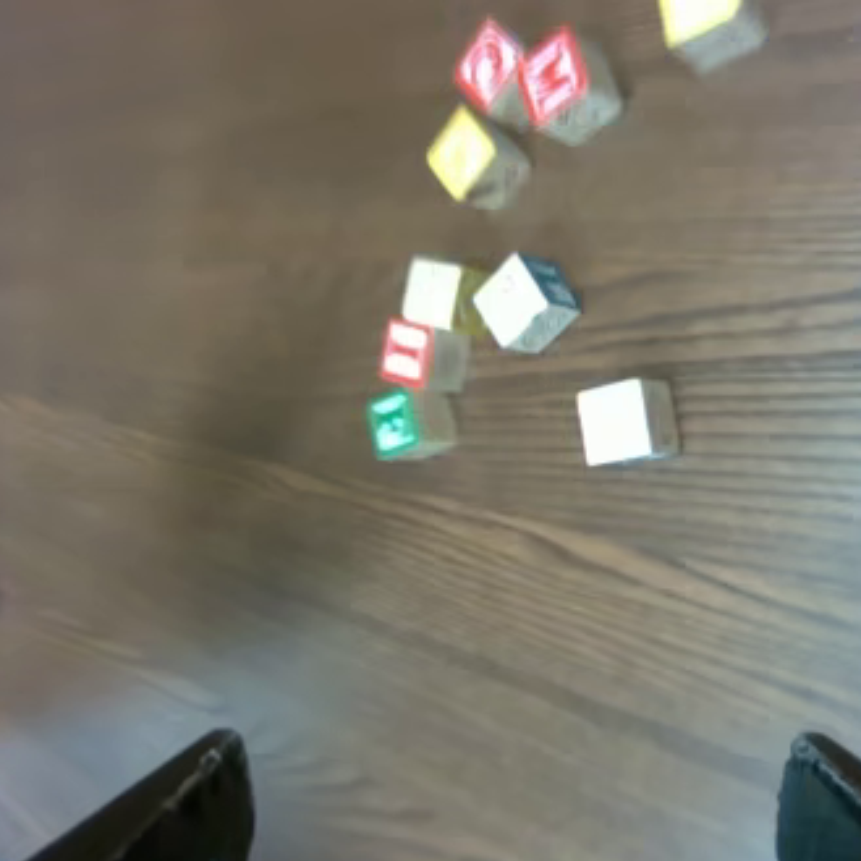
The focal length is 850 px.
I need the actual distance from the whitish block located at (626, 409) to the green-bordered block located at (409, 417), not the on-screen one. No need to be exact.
roughly 12 cm
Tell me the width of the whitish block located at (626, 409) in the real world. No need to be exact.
roughly 4 cm
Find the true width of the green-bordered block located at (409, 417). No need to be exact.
roughly 4 cm
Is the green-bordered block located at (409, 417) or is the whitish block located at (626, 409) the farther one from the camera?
the green-bordered block
